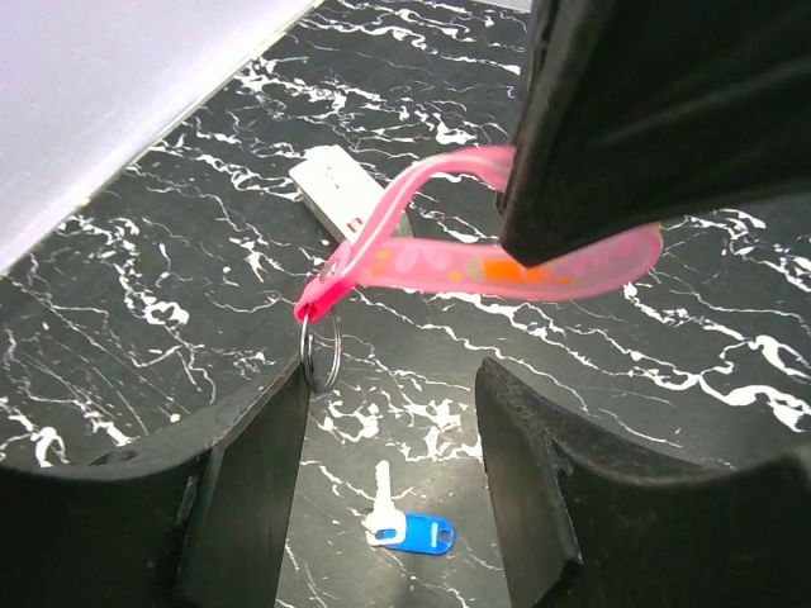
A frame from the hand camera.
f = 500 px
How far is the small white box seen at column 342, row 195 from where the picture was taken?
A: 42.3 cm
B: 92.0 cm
A
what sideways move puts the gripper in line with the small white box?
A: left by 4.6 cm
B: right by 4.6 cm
A
